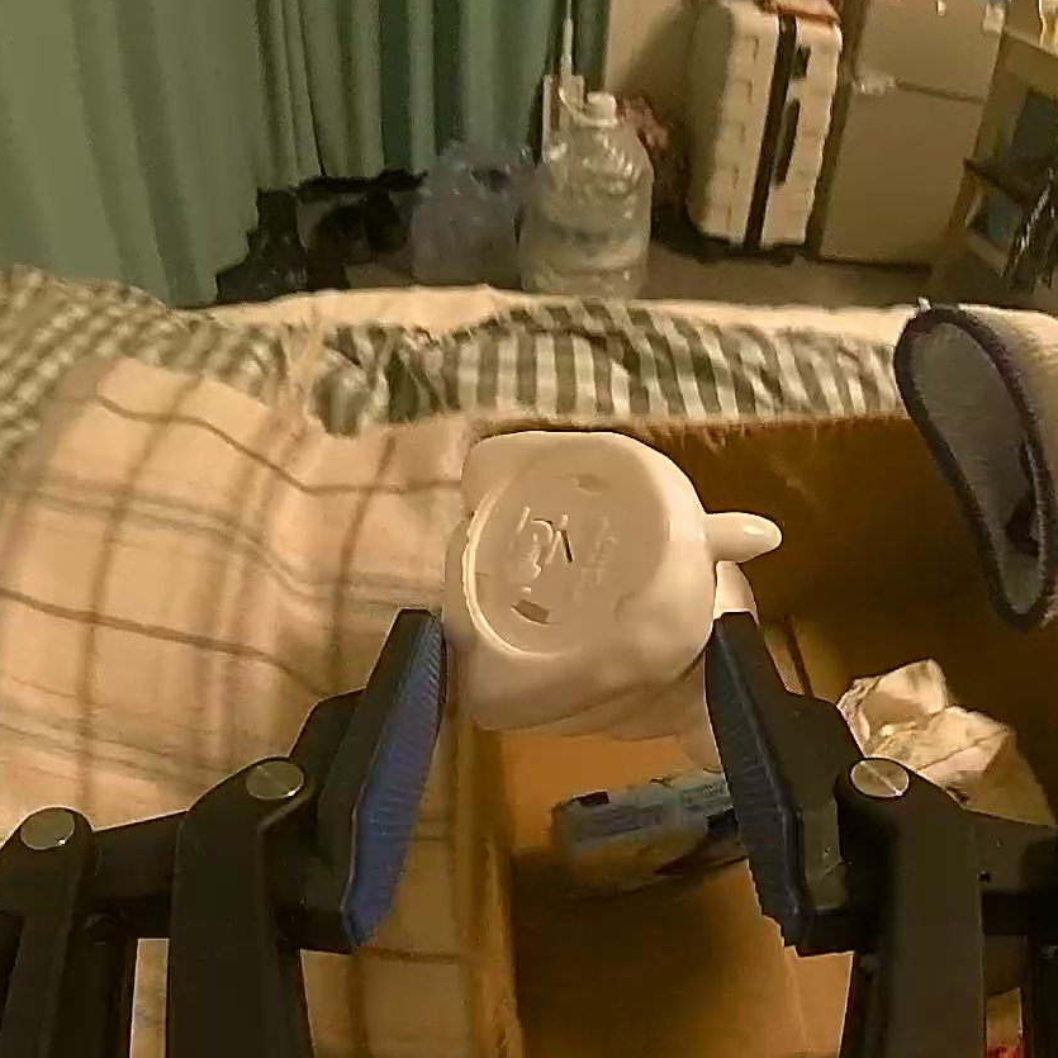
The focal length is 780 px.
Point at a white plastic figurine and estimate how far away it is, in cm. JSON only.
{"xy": [572, 621], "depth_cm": 11.1}
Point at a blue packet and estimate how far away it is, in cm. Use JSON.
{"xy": [641, 824], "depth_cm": 19.4}
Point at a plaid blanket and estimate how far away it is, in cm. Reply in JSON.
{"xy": [160, 558], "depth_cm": 25.4}
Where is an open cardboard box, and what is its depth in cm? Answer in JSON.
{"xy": [667, 1001], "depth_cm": 19.4}
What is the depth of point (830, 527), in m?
0.268
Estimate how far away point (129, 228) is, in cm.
117.8
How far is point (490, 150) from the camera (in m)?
1.887
